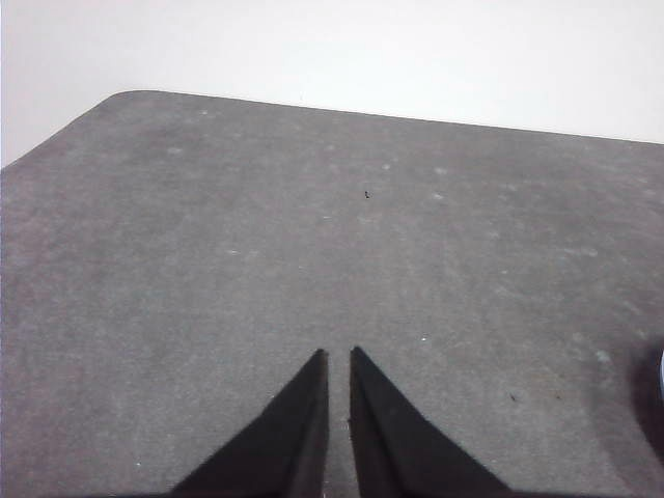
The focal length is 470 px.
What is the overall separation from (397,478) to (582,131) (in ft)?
2.612

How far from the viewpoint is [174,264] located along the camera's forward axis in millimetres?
351

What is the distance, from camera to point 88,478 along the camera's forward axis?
21.0 cm

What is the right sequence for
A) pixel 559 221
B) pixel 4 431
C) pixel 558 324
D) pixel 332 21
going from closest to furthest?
pixel 4 431
pixel 558 324
pixel 559 221
pixel 332 21

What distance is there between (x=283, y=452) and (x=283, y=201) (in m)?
0.385

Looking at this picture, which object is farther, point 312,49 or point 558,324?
point 312,49

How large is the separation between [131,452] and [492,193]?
0.427m

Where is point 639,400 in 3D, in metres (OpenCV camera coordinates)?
(0.180, 0.091, 0.285)

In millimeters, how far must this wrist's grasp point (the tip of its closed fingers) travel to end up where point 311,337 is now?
180

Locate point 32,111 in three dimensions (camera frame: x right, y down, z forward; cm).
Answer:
(-44.9, -20.2, 69.1)

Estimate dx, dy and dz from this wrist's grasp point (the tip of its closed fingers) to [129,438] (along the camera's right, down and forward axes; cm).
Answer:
(-10.3, 6.2, 10.6)

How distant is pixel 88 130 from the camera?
1.794 ft

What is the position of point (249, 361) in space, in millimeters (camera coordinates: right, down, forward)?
(-53, 66, 278)

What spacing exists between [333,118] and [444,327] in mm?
438

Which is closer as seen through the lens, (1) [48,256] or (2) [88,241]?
(1) [48,256]

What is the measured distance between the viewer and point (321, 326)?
12.21 inches

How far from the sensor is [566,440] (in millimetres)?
255

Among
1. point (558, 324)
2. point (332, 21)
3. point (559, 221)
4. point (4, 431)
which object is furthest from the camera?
point (332, 21)

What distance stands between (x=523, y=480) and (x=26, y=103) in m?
0.779

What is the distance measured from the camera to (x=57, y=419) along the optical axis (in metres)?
0.233

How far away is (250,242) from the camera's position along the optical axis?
0.386 m

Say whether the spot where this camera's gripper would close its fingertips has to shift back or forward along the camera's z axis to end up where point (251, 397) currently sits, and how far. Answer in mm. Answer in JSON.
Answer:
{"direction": "forward", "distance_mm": 134}

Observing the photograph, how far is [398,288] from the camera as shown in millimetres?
354

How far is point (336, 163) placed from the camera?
1.781ft

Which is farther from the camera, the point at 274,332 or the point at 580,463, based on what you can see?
the point at 274,332

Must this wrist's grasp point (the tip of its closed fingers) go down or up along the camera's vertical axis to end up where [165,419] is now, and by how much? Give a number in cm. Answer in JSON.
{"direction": "down", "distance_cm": 5.7}

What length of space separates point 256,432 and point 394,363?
0.215 m
